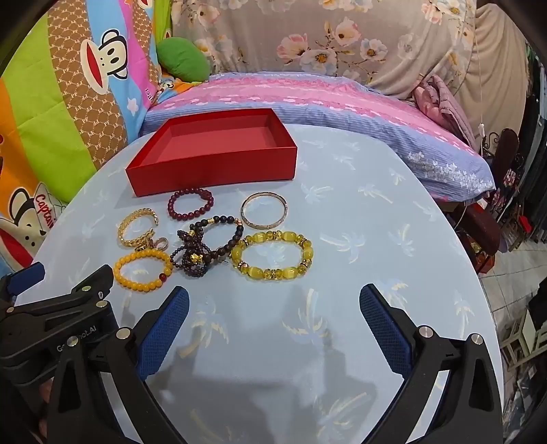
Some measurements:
### What's the distance from my viewpoint to the spot at column 325, row 395, in centimeters? Format: JSON
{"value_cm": 11.8}

### What's the distance from my viewpoint to the spot at column 380, row 238, in centimeters? Format: JSON
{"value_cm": 22.5}

### What's the distance from my viewpoint to the spot at column 405, row 279, in centimeters? Format: JSON
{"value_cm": 18.7}

### What's the distance from my viewpoint to the spot at column 421, row 162, in centimeters? Format: JSON
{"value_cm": 49.1}

### What's the distance from my viewpoint to the spot at column 422, row 156, in centimeters? Format: JSON
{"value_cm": 48.3}

